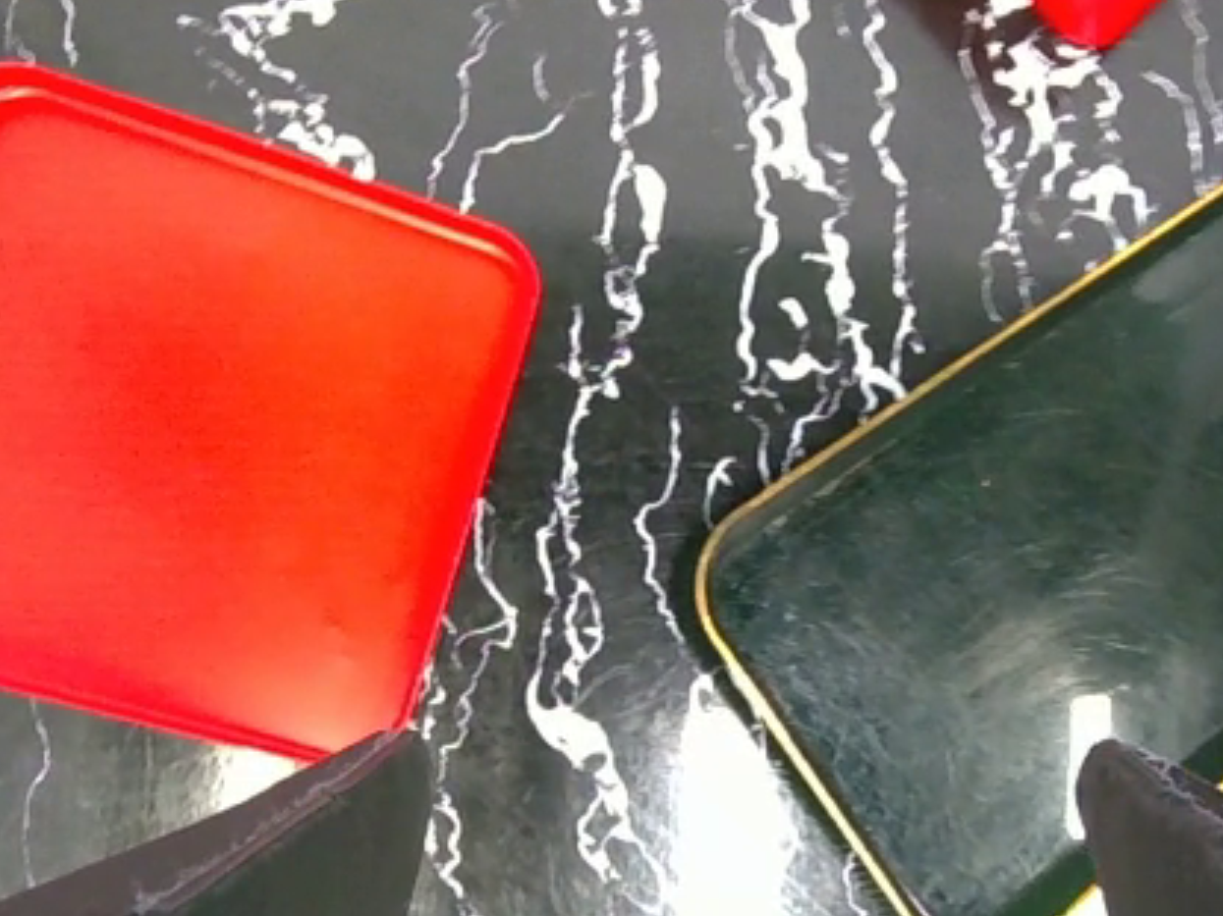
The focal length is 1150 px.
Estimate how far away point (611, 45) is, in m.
0.407
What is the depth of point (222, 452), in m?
0.365
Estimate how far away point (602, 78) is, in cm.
40.6
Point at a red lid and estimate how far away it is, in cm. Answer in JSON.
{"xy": [166, 393], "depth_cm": 36.3}
